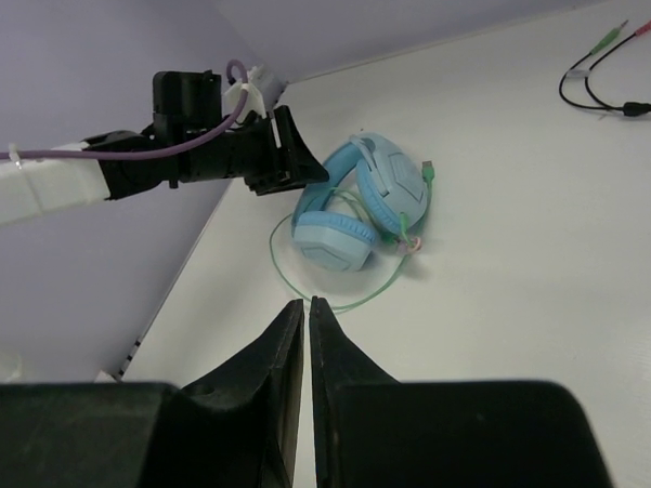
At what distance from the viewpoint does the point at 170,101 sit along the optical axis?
1.453 ft

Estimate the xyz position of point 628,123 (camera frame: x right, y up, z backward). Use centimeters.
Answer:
(30.5, 12.1, -42.9)

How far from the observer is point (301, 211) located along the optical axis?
24.47 inches

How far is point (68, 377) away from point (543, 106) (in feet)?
2.864

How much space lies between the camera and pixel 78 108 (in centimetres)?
73.6

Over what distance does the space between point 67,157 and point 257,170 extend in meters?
0.216

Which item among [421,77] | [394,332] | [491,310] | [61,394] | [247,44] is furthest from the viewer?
[247,44]

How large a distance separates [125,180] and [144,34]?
0.523 meters

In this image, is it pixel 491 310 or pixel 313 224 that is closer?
pixel 491 310

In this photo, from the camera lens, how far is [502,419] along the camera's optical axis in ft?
0.102

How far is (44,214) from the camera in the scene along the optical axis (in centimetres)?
39.8

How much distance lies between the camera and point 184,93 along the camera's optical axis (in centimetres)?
44.8

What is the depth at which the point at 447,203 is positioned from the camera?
1.690 feet

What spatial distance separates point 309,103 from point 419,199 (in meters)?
0.455

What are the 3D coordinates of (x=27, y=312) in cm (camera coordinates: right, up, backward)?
(-50.7, -11.6, -71.6)

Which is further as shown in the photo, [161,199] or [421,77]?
[161,199]

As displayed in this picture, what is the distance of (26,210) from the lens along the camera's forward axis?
389mm

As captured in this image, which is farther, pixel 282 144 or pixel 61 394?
pixel 282 144

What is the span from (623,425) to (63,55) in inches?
35.22

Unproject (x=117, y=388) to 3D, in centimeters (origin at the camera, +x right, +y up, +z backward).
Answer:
(-1.6, -1.1, -3.3)

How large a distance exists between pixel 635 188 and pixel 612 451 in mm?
233

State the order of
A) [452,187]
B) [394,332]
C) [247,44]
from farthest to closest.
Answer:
[247,44]
[452,187]
[394,332]

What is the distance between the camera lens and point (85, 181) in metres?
0.401
